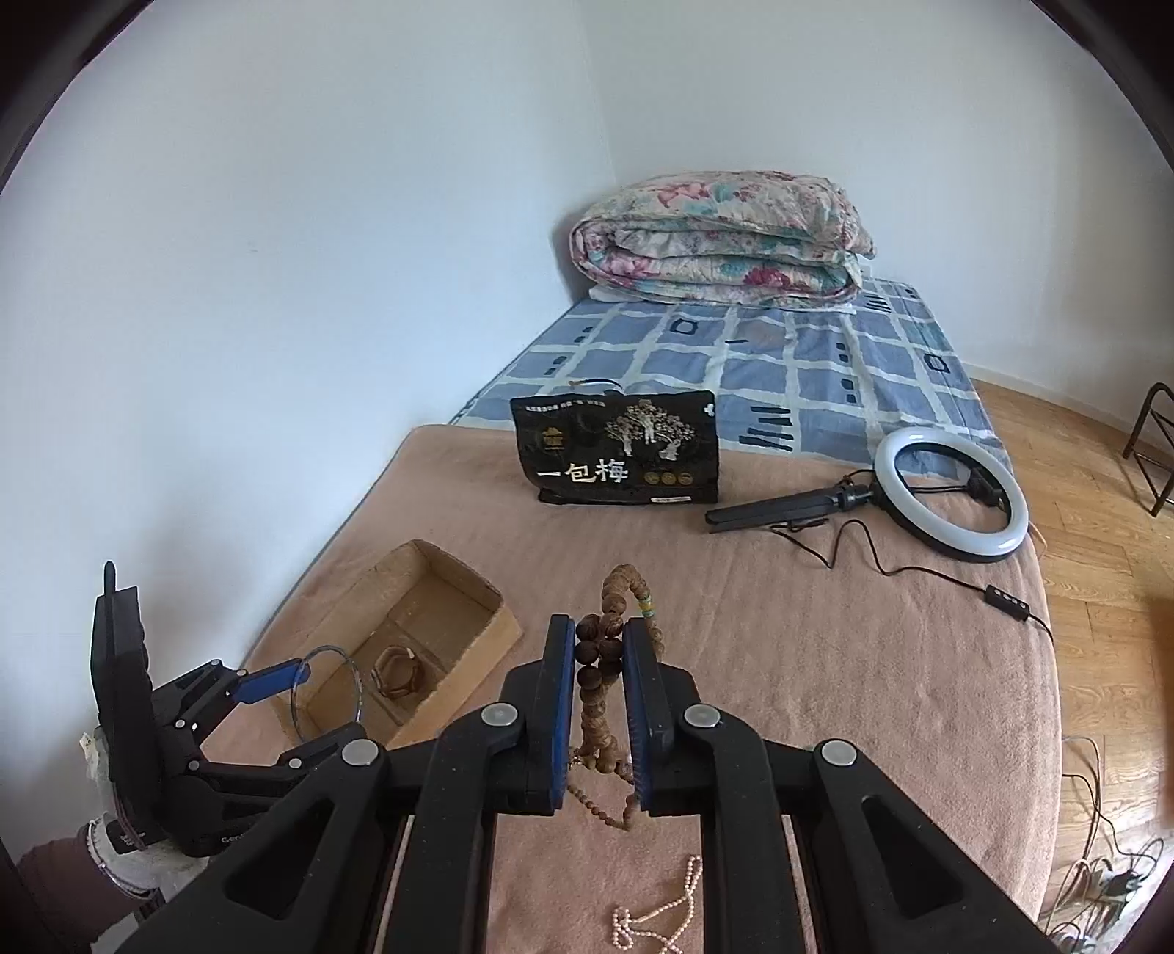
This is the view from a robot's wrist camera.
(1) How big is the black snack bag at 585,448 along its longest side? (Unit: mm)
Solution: About 236 millimetres.
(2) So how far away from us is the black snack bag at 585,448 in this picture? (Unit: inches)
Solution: About 20.7 inches.
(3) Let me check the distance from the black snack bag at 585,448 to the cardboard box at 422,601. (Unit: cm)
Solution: About 26.3 centimetres.
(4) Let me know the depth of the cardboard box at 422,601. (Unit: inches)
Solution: About 19.6 inches.
